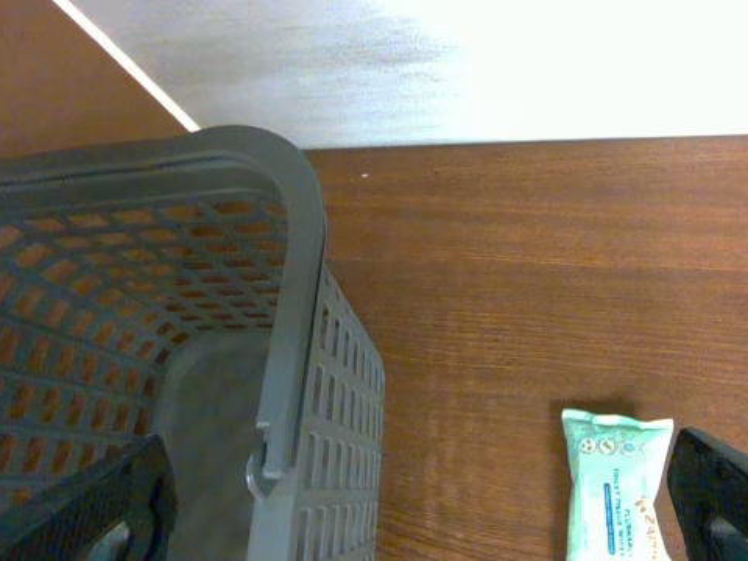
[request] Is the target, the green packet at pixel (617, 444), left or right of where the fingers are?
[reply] right
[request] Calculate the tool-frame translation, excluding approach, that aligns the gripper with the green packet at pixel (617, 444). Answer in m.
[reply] right 0.152 m / down 0.217 m
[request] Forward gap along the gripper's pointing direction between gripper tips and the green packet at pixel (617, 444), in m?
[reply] 0.229 m
